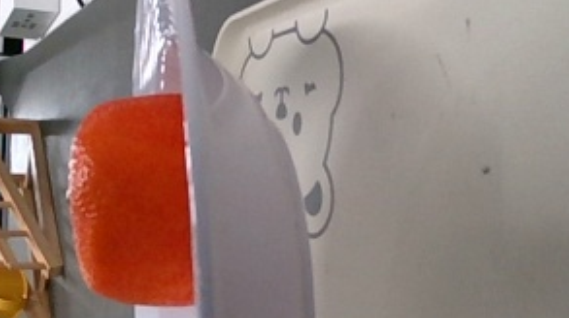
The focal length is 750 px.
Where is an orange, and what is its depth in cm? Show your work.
Position in the image: (127, 159)
Edge pixels: (122, 100), (135, 303)
Size in pixels = sqrt((135 - 122)**2 + (303 - 100)**2) = 203 px
Actual size ~ 5.8 cm
Distance = focal length * actual size / size in pixels = 750 * 5.8 / 203 = 21.4 cm
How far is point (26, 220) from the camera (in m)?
0.92
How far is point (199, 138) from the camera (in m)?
0.14
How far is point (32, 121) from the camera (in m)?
1.05
